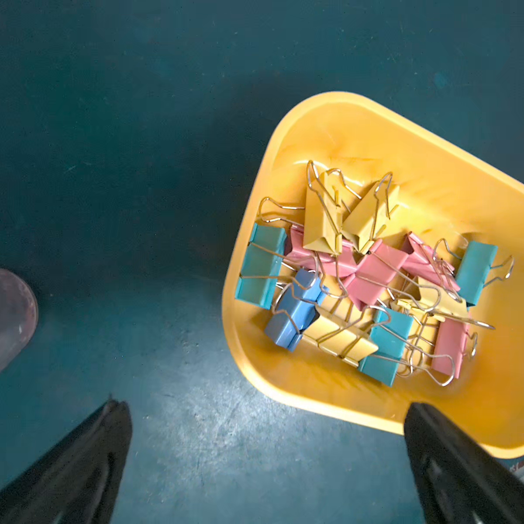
### Annotating this image, I draw a line starting at the gripper and ending at the clips at pixel (365, 280). Does it head right or left?
Right.

### Does the left side of the frame lie nearer to the clips at pixel (365, 280) than the right side does?
No.

### Splitting the image down the middle, would the right piece hold less or more of the box at pixel (352, 104) than the left piece?
More.

